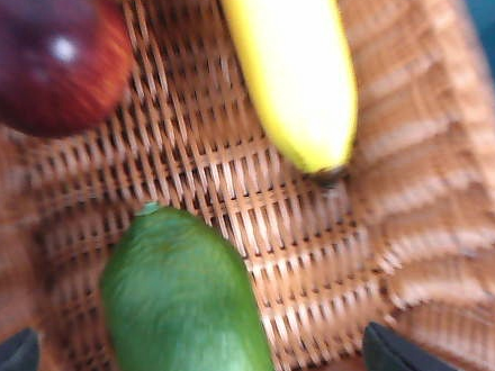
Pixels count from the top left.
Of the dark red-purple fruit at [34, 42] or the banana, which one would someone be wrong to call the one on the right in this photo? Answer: the dark red-purple fruit
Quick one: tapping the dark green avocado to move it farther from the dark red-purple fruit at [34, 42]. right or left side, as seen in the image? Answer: left
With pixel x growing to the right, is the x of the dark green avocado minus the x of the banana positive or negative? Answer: negative
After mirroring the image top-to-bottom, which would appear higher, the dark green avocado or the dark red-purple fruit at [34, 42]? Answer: the dark green avocado
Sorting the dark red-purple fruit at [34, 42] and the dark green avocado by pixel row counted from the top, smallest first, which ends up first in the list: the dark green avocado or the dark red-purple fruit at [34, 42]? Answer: the dark red-purple fruit
